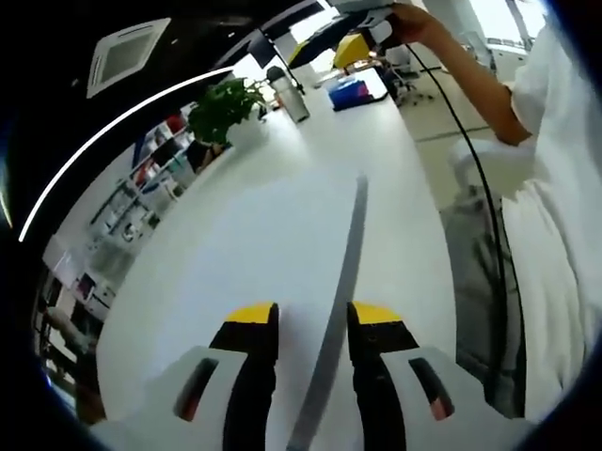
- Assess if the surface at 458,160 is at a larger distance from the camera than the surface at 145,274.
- no
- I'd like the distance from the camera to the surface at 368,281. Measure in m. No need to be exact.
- ~0.14 m
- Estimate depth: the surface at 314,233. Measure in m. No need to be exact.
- ~0.20 m
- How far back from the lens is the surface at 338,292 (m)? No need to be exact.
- ~0.15 m
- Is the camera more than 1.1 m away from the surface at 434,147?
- yes
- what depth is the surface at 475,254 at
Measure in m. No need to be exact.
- ~0.16 m
